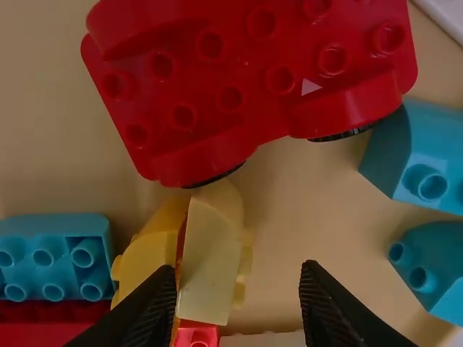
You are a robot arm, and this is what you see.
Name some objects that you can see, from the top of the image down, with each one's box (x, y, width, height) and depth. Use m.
1. red toy block: [81, 0, 336, 187], 0.087 m
2. blue toy block: [359, 98, 104, 117], 0.085 m
3. yellow toy block: [177, 179, 75, 146], 0.096 m
4. yellow toy block: [111, 195, 79, 114], 0.099 m
5. blue toy block: [0, 213, 116, 89], 0.111 m
6. blue toy block: [388, 222, 75, 104], 0.108 m
7. red toy block: [0, 301, 111, 46], 0.114 m

